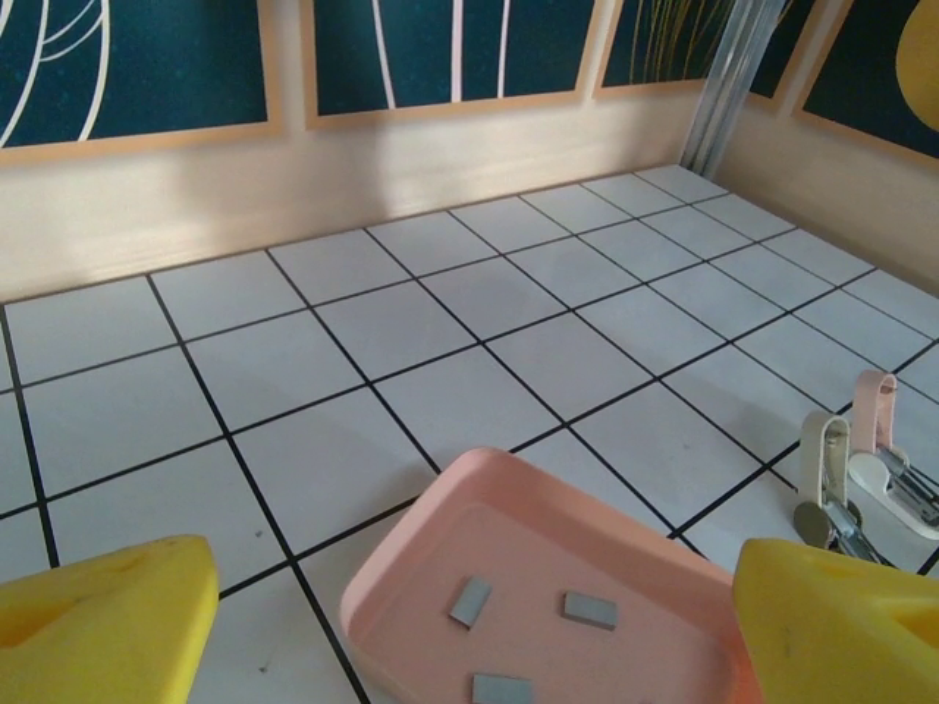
**How far to go forward till I'm level with the pink tray at (411,536)? Answer in centimetres. Return JSON.**
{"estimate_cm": 15.6}

**lateral offset of the pink tray at (411,536) from the gripper fingers? Answer in centimetres. Return JSON. Count left as positive.**
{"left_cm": 3.1}

